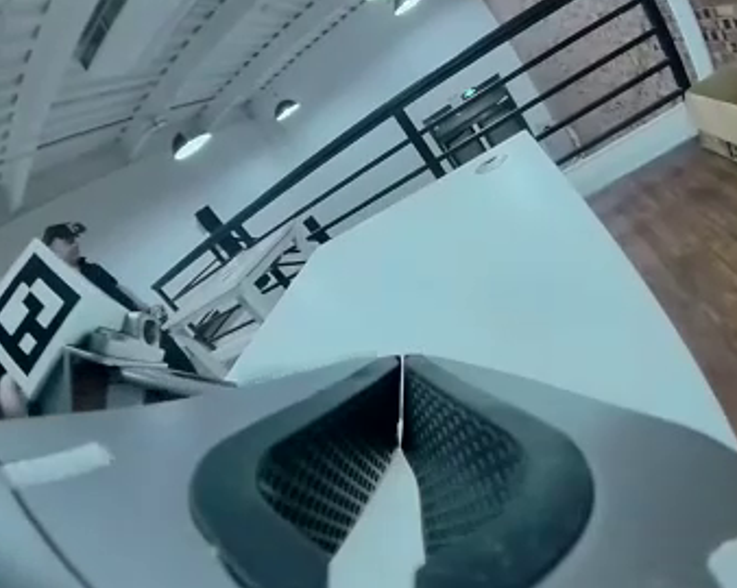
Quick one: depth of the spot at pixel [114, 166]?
3.559 m
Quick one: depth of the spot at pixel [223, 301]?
1.436 m
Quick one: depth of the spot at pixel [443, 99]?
4.508 m
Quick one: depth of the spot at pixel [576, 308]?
0.215 m
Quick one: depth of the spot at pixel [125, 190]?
3.695 m
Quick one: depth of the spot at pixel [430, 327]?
0.330 m
